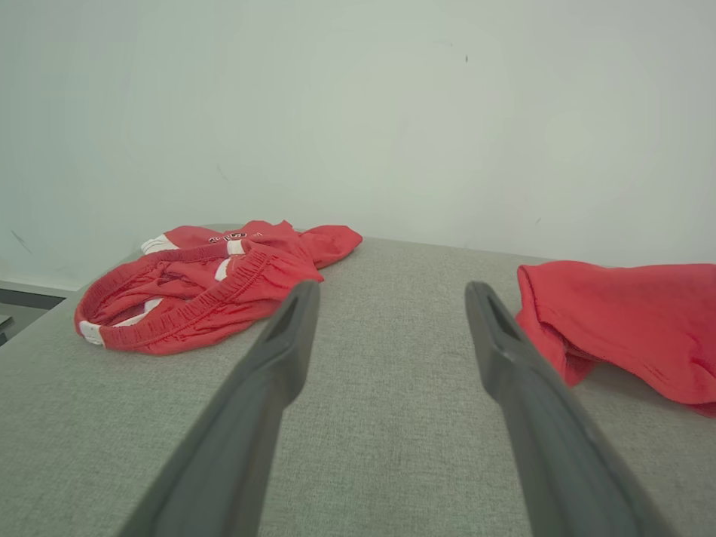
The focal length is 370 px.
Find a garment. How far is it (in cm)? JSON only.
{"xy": [209, 281], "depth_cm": 31.8}
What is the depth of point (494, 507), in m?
0.203
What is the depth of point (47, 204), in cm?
72.5
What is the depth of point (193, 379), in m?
0.262
